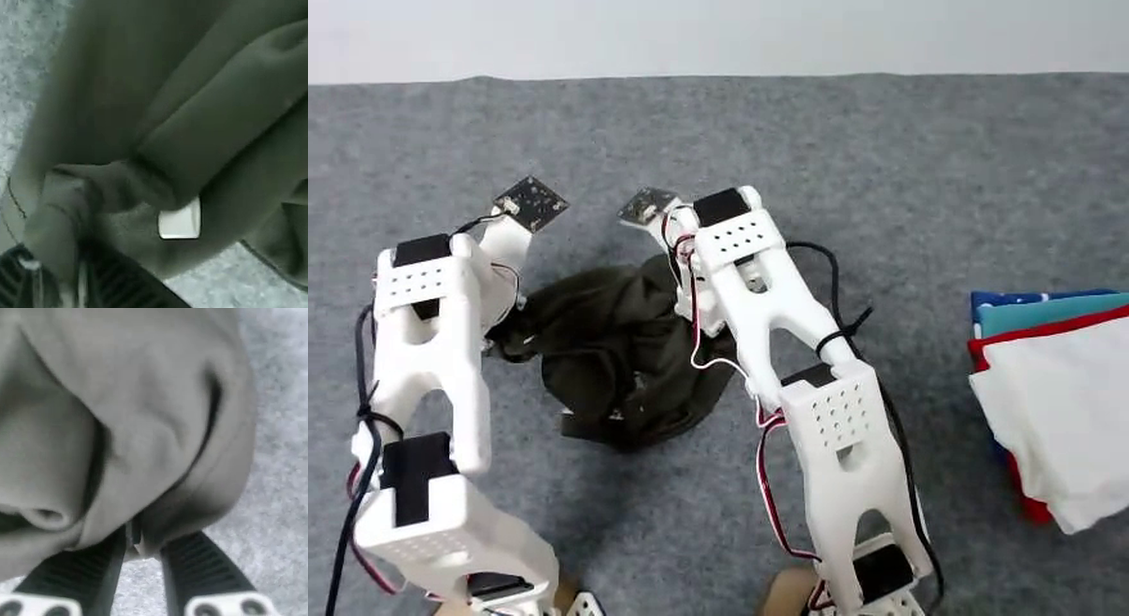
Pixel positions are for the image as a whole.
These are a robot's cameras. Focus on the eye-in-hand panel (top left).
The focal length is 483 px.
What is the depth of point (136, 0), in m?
0.14
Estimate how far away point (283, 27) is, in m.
0.13
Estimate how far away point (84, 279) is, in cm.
11.8
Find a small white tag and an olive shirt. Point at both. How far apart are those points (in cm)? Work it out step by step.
Small white tag: pixel (180, 221), depth ≈ 13.6 cm
Olive shirt: pixel (222, 97), depth ≈ 12.8 cm
Offset in the image plane ≈ 3.5 cm
Depth offset = 13.6 - 12.8 = 0.8 cm
Straight-line distance = sqrt(offset in the image plane^2 + depth offset^2) = sqrt(3.5^2 + 0.8^2) = 3.6 cm
